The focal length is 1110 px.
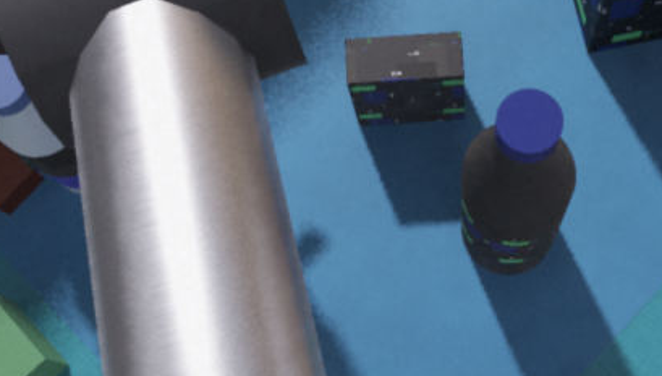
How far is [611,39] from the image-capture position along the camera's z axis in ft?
2.32

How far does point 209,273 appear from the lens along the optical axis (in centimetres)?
35.7

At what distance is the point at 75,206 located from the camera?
2.426 ft

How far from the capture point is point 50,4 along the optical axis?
40.9cm

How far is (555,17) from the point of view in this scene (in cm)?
73.5

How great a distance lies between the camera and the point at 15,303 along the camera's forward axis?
726mm
